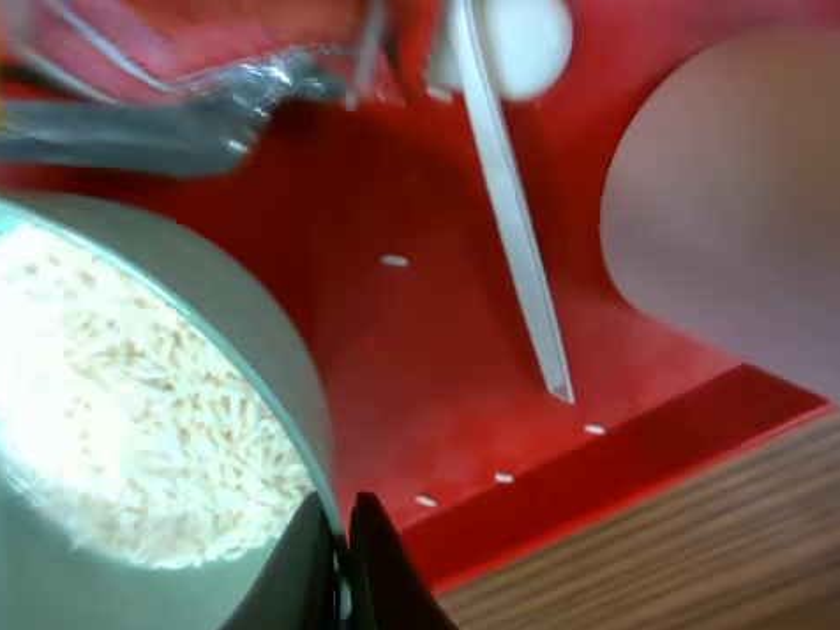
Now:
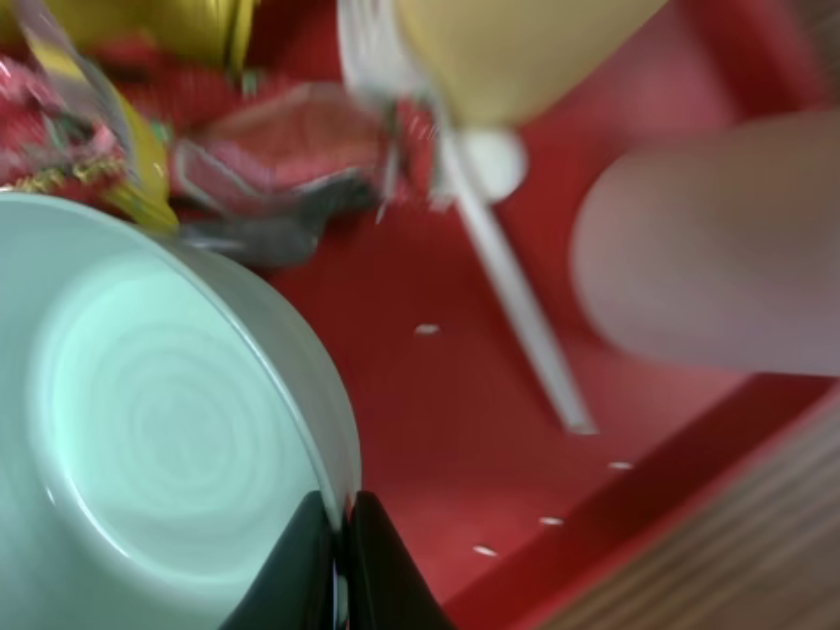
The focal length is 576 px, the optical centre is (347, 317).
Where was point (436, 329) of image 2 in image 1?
[408, 261]
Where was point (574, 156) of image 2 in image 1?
[640, 38]
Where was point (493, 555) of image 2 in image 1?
[434, 505]
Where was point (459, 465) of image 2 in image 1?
[413, 416]
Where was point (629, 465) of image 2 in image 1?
[604, 431]
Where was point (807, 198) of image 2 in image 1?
out of view
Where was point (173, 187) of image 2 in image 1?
[3, 52]
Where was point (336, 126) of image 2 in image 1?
out of view
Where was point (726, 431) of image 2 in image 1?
[727, 410]
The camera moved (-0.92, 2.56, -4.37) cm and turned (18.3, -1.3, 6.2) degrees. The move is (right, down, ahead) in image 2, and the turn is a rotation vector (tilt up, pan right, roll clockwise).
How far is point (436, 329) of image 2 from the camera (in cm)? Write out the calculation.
Match in image 1: (408, 261)
Lens distortion: small
Without the rotation = (408, 261) rotated by (-18.3, 1.3, -6.2) degrees = (426, 440)
Parallax in y = 440 - 329 = 111 px
Pixels from centre = 440 - 317 = 123 px
Depth = (focal length * move down - pixels from centre * move ahead) / parallax = (576 * 2.56 - 123 * (-4.37)) / 111 = (1474.56 - (-537.51)) / 111 = 2012.07 / 111 = 18.1 cm
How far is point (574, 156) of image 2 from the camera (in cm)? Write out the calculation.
Match in image 1: (640, 38)
Lens distortion: small
Without the rotation = (640, 38) rotated by (-18.3, 1.3, -6.2) degrees = (607, 212)
Parallax in y = 212 - 156 = 56 px
Pixels from centre = 212 - 317 = -105 px
Depth = (focal length * move down - pixels from centre * move ahead) / parallax = (576 * 2.56 - (-105) * (-4.37)) / 56 = (1474.56 - 458.85) / 56 = 1015.71 / 56 = 18.1 cm
